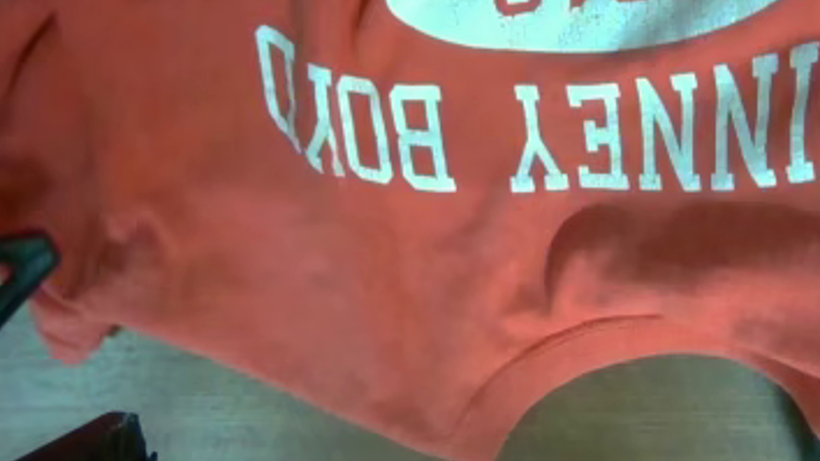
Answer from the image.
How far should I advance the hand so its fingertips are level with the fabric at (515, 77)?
Approx. 0.177 meters.
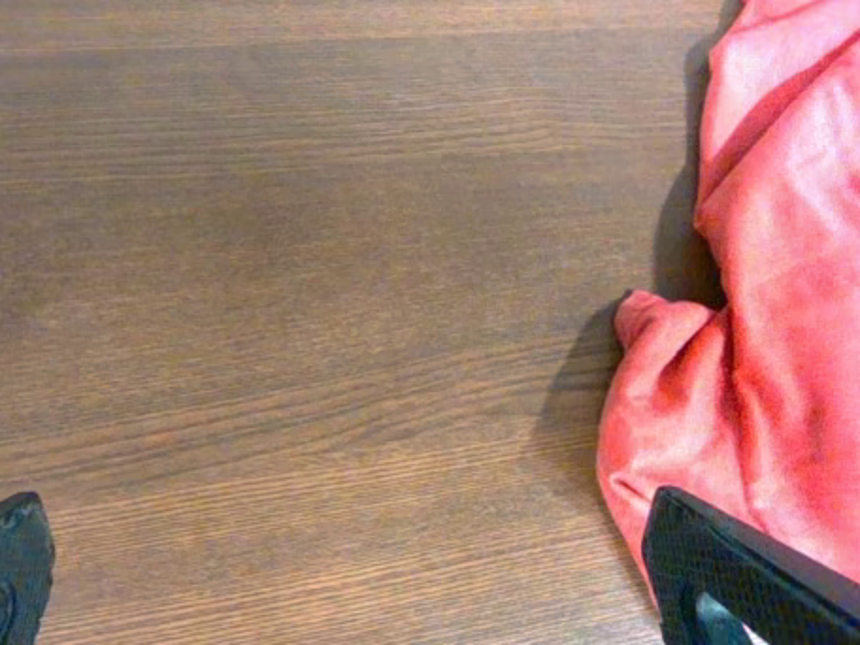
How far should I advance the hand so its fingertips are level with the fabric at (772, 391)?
Approx. 0.213 meters.
